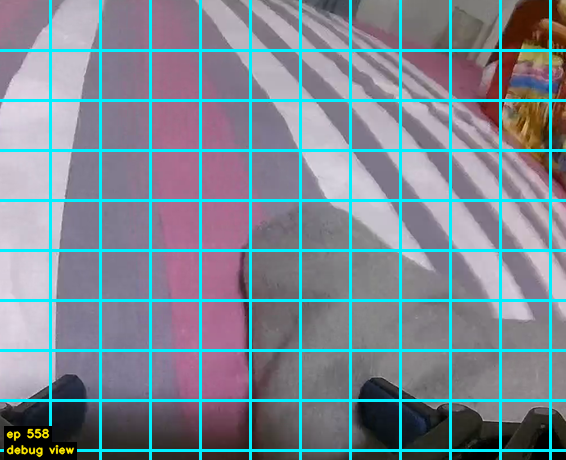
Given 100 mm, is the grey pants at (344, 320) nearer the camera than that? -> no
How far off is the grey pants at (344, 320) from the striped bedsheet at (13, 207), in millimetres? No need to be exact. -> Looks like 157 mm.
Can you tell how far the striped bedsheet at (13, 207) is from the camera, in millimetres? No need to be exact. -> That's 167 mm.
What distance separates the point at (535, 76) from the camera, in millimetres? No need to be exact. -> Around 757 mm.
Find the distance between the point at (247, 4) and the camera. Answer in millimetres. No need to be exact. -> 740 mm.
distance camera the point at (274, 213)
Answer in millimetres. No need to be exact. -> Around 230 mm.
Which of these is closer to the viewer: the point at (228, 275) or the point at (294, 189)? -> That would be the point at (228, 275).
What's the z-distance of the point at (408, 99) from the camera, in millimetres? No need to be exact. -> 555 mm, roughly.
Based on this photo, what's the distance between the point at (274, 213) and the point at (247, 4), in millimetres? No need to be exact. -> Around 674 mm, point to point.
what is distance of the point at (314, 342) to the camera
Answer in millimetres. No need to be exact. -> About 151 mm from the camera.
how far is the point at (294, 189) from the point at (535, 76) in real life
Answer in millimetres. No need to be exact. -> About 812 mm apart.
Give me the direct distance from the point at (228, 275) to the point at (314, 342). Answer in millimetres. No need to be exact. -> roughly 54 mm
